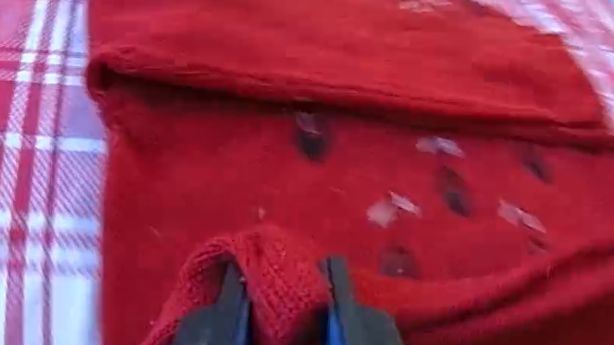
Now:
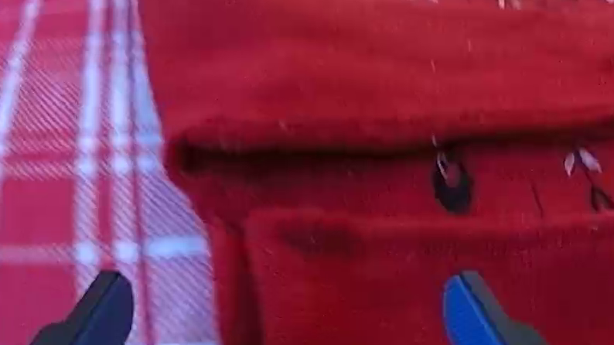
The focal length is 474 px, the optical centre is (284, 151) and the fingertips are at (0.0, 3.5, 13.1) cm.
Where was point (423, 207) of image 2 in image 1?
[284, 152]
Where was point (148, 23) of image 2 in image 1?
out of view
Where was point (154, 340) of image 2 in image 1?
[52, 211]
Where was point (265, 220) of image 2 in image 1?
[154, 134]
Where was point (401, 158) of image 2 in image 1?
[275, 111]
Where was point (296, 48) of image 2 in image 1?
[208, 9]
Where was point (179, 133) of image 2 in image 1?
[98, 57]
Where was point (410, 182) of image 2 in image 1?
[278, 130]
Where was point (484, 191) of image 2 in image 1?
[342, 152]
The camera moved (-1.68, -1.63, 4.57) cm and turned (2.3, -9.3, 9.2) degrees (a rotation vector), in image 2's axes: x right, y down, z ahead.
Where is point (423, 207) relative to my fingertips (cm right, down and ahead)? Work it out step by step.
Match in image 1: (284, 152)
Lens distortion: too large to triangulate
Depth ≈ 17.5 cm
Right of the camera ≈ 5.3 cm
Down from the camera ≈ 2.1 cm
From the fingertips = (right, down, depth) − fingertips = (5.3, 2.1, 17.5) − (0.0, 3.5, 13.1) = (5.3, -1.4, 4.4) cm
Between the fingers? no
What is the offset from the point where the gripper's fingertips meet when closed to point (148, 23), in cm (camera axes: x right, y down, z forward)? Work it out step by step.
Match in image 1: out of view, so can't triangulate
Depth ≈ 23.0 cm
Right of the camera ≈ -7.0 cm
Down from the camera ≈ -6.6 cm
From the fingertips = (right, down, depth) − fingertips = (-7.0, -6.6, 23.0) − (0.0, 3.5, 13.1) = (-7.0, -10.1, 9.9) cm
Between the fingers? no
